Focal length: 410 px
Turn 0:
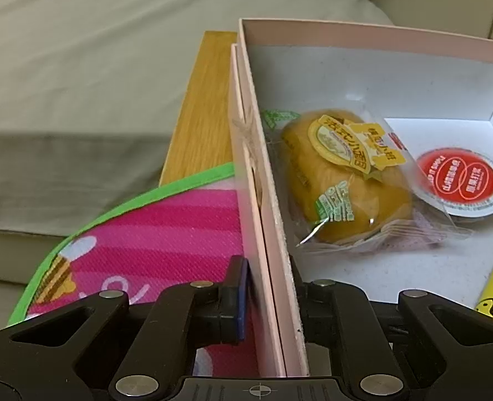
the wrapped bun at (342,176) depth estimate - 17.3 cm
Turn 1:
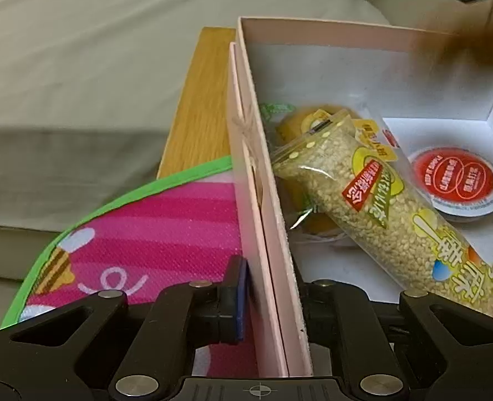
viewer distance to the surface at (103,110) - 40.4 cm
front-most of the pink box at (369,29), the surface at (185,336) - the surface at (185,336)
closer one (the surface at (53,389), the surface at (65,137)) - the surface at (53,389)
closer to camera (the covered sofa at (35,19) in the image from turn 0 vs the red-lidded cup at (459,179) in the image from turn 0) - the red-lidded cup
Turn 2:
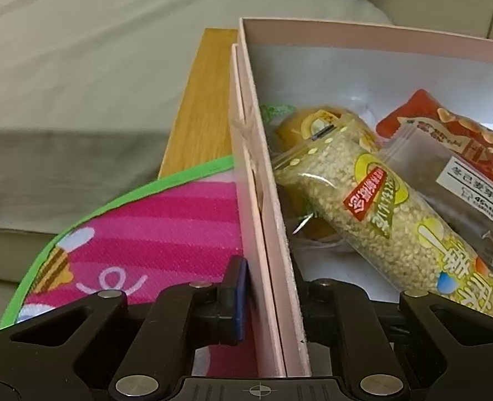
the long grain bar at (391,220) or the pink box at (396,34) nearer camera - the long grain bar
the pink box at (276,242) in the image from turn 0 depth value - 10.8 cm
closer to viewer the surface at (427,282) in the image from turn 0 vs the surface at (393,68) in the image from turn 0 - the surface at (427,282) in the image from turn 0
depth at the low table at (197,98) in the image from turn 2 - 27.5 cm
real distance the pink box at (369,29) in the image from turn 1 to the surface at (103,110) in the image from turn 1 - 29.1 cm
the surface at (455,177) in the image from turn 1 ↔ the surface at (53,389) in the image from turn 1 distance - 19.8 cm
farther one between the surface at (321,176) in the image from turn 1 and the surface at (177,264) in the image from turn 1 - the surface at (177,264) in the image from turn 1
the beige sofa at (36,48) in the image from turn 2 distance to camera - 45.6 cm
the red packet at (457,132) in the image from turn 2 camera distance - 19.9 cm
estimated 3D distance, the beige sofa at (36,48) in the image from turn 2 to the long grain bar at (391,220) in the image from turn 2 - 49.4 cm
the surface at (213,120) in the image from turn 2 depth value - 25.7 cm
